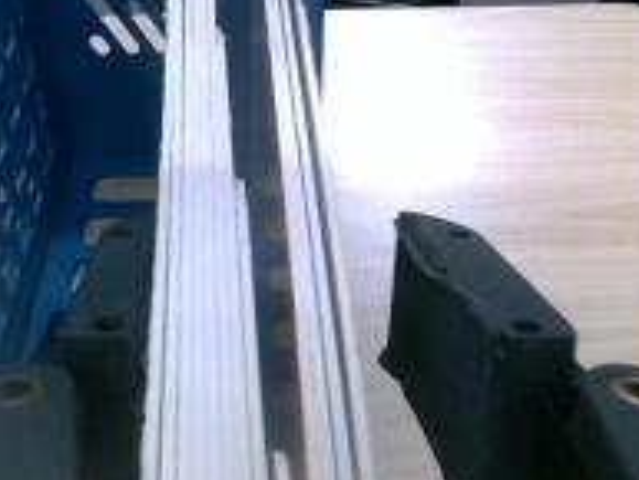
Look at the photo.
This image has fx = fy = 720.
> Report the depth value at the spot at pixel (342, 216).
Along the camera's viewing axis, the spot at pixel (342, 216) is 27.7 centimeters out.
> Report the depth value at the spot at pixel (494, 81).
Along the camera's viewing axis, the spot at pixel (494, 81) is 35.2 centimeters out.
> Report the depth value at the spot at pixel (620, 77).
Along the camera's viewing axis, the spot at pixel (620, 77) is 35.9 centimeters out.
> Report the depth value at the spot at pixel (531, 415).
Along the camera's viewing axis, the spot at pixel (531, 415) is 7.8 centimeters out.
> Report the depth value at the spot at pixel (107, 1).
Along the camera's viewing axis, the spot at pixel (107, 1) is 23.8 centimeters out.
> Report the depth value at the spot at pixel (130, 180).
Along the camera's viewing axis, the spot at pixel (130, 180) is 27.7 centimeters out.
